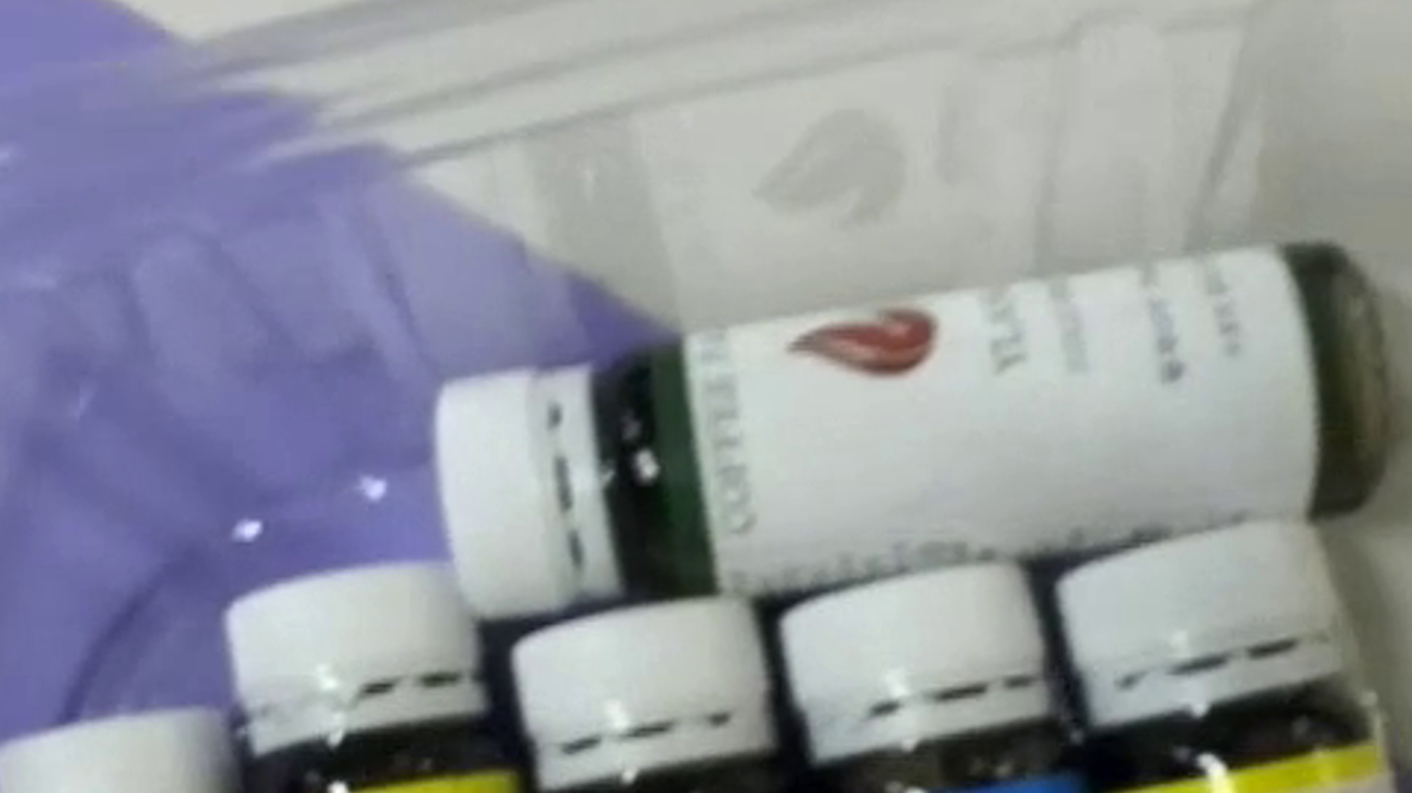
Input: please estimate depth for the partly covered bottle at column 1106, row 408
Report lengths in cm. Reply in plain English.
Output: The partly covered bottle at column 1106, row 408 has a depth from the camera of 17.9 cm.
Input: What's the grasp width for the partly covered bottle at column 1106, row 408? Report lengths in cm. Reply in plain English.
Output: To fit around the partly covered bottle at column 1106, row 408, the fingers should spread 2.3 cm.
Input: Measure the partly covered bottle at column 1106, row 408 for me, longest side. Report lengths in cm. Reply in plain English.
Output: The physical length of the partly covered bottle at column 1106, row 408 comes to roughly 8.0 cm.
